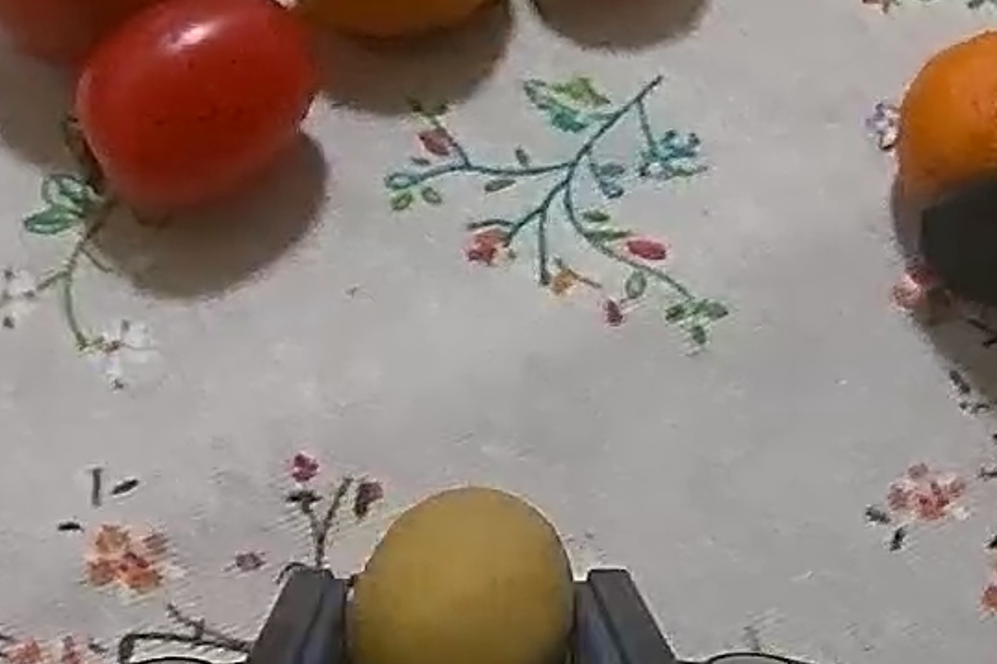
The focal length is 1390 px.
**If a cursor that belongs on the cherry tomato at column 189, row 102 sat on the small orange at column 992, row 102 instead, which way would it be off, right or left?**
Right.

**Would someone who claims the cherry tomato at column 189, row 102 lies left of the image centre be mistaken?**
No.

